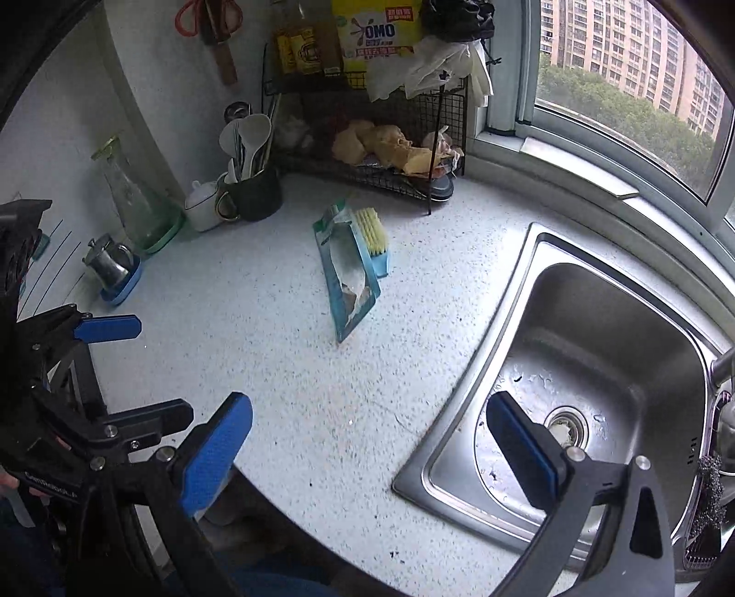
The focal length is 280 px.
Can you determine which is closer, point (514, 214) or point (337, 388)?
point (337, 388)

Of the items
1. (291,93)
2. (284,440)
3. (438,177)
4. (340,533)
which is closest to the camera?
(340,533)

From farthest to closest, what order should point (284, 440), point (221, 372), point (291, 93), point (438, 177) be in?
1. point (291, 93)
2. point (438, 177)
3. point (221, 372)
4. point (284, 440)

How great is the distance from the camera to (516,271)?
12.39 inches

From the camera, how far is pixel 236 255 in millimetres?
397

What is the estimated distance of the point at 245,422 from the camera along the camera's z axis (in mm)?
96

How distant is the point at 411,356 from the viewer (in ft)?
0.911

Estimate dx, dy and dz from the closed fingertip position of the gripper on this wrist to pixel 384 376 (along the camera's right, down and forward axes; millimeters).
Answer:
(13, 25, 140)

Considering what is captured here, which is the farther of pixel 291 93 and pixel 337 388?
pixel 291 93

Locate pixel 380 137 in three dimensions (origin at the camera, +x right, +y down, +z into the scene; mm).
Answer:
(17, -272, 376)

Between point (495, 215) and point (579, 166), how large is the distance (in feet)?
0.645

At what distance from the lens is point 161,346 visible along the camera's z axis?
1.042 ft

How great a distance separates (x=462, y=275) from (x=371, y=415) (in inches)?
7.73

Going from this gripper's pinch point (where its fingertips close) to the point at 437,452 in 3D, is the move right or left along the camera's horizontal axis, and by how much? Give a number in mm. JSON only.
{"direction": "right", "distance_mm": 58}

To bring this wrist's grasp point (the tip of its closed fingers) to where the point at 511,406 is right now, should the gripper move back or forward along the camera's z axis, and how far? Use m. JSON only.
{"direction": "back", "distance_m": 0.040}

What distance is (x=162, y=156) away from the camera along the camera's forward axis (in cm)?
35.6

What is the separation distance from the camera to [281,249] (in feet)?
1.276

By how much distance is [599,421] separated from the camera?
0.355 m

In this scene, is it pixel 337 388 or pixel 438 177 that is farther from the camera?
pixel 438 177

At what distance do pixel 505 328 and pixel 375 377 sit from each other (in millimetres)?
150

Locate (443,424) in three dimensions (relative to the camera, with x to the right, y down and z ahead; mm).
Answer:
(66, 100, 235)

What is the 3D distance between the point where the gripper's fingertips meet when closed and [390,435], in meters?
0.131

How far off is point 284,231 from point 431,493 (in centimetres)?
40.0

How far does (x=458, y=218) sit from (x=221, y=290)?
1.178ft

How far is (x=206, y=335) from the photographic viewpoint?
32.0 cm

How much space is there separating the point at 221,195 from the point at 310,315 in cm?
28.7

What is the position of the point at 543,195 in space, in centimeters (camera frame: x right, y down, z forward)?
(29.8, -20.2, 38.4)
